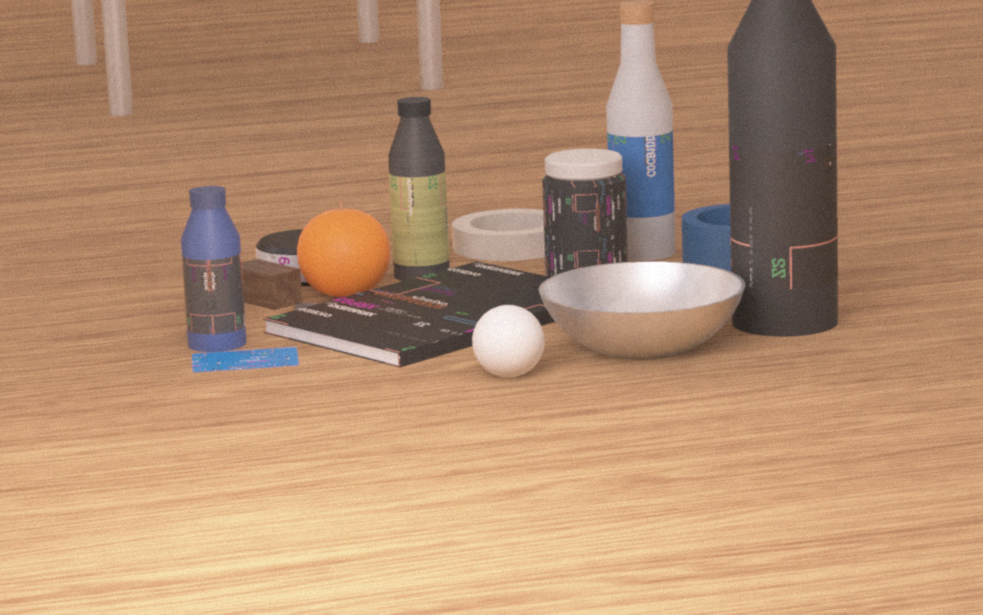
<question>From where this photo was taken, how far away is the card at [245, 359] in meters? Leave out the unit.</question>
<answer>2.33</answer>
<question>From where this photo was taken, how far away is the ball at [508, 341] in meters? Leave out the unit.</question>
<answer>2.22</answer>
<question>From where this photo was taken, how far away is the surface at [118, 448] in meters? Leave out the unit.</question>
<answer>2.11</answer>
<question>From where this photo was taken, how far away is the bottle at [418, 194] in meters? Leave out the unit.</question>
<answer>2.53</answer>
